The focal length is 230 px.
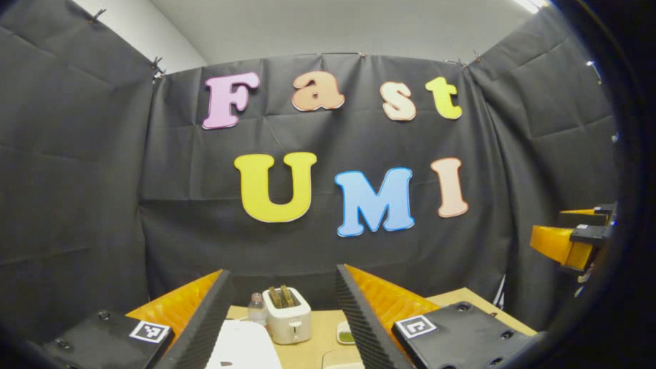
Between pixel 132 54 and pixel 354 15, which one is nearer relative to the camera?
pixel 132 54

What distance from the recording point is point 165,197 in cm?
91.8

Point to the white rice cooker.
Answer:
(240, 368)

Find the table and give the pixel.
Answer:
[305, 368]

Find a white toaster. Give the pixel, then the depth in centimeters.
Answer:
(287, 317), 61.2 centimeters

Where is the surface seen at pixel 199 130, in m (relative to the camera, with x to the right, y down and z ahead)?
(-0.654, -0.318, 1.012)

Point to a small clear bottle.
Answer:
(254, 308)

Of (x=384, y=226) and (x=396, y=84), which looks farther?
(x=396, y=84)

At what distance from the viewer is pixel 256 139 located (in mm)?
1041

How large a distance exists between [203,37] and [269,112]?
2411 mm

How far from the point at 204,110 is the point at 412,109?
1127 mm

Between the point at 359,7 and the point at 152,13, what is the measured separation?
2.365 meters

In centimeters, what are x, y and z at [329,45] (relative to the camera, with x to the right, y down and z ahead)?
(11.5, -201.6, 246.0)

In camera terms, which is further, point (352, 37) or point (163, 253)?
point (352, 37)

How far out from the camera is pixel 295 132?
3.492 ft

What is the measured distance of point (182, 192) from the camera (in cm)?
93.8

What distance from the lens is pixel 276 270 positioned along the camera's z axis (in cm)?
95.2

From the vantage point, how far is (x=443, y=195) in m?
1.044

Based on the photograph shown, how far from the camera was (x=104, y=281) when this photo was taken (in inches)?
20.64

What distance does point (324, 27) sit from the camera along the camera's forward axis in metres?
2.142

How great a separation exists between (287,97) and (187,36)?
8.163ft
